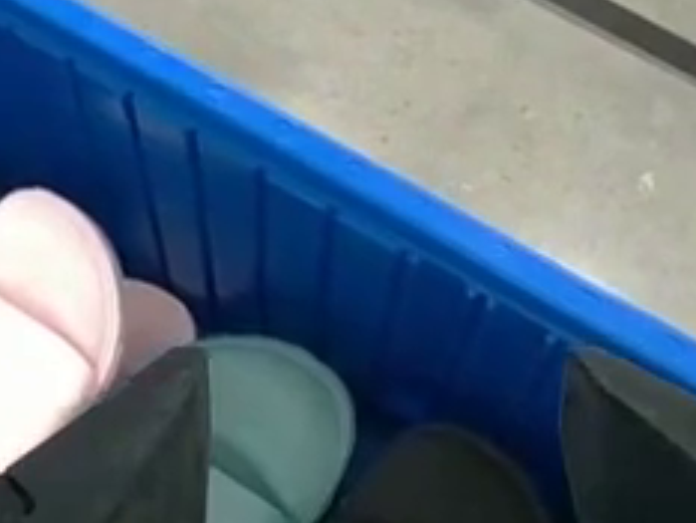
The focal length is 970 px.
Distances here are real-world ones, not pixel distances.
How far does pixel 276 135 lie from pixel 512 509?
17.3 centimetres

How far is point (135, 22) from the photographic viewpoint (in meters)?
1.745

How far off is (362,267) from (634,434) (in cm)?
28.1

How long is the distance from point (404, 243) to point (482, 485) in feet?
0.357

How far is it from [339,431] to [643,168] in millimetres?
1363

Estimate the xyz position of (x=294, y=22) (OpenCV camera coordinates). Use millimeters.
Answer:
(-100, -438, 1764)

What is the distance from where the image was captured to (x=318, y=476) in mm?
388

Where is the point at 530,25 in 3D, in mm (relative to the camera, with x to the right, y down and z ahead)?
(334, -436, 1786)

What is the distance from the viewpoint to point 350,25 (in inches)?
69.58

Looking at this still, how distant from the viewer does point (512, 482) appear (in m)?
0.392

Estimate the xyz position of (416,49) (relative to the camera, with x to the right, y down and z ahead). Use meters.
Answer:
(0.122, -0.384, 1.748)

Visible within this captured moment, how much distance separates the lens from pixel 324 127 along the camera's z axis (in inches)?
65.38

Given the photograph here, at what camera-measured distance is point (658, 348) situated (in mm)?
328

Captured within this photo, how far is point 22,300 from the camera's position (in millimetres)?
420

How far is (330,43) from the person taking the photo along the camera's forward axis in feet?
5.727

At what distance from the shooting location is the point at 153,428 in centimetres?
8.1

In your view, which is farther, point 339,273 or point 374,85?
point 374,85

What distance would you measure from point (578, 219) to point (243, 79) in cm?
62.0

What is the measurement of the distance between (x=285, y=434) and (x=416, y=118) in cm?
133.0
